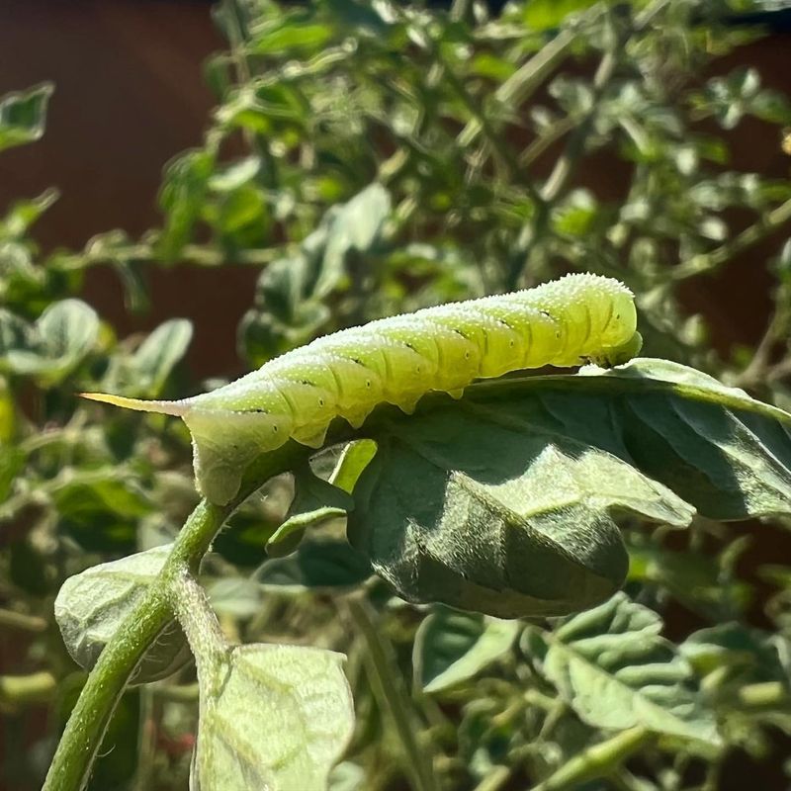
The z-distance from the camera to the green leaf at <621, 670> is 19.6 cm.
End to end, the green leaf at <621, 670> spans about 3.2 cm.
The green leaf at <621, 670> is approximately 1.9 cm in width.
